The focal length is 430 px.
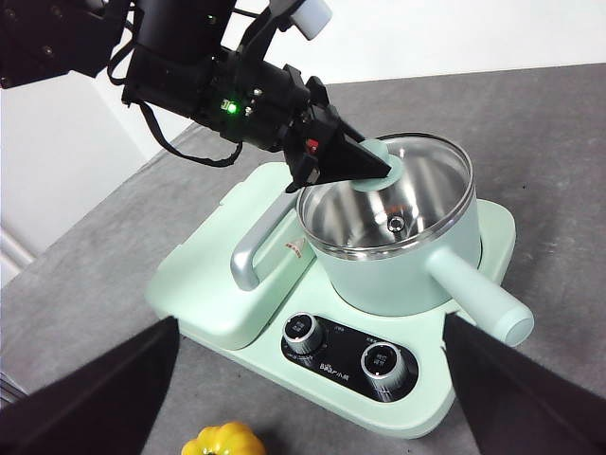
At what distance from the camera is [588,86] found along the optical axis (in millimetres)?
614

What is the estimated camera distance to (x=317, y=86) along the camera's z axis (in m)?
0.342

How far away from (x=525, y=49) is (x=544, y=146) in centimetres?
23.0

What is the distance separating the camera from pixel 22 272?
805mm

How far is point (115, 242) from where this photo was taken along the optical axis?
768 mm

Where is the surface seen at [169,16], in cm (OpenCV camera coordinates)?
(-8.9, -13.1, 26.9)

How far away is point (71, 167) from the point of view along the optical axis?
4.676 feet

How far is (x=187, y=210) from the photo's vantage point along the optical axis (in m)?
0.759

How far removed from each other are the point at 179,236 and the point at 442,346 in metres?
0.491

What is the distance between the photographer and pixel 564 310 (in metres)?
0.394

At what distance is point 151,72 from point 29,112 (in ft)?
4.208

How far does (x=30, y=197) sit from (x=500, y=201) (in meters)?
1.390

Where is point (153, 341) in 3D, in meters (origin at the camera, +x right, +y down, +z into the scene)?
(-0.038, 0.028, 0.105)

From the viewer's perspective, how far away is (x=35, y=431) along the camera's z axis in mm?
69

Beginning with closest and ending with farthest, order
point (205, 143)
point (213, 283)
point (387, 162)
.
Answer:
point (387, 162)
point (213, 283)
point (205, 143)

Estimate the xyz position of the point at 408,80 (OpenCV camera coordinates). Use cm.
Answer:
(18.8, -28.1, 82.3)

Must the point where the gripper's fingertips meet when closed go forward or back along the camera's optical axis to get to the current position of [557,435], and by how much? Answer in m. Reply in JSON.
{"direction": "back", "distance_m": 0.050}

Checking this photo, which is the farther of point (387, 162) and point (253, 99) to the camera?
point (387, 162)

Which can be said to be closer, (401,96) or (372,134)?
(372,134)

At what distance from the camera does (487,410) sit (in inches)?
3.83

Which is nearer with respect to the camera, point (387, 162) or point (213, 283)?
point (387, 162)

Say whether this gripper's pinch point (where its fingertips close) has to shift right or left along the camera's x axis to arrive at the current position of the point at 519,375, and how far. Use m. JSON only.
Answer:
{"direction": "right", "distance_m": 0.041}

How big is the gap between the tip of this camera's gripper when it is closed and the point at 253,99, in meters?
0.229

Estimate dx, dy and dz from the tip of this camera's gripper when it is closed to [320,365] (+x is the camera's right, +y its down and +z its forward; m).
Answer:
(0.008, 0.092, 0.252)

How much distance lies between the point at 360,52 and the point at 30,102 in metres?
1.047

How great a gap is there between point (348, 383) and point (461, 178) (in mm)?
195

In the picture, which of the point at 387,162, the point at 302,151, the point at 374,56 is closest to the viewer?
the point at 302,151
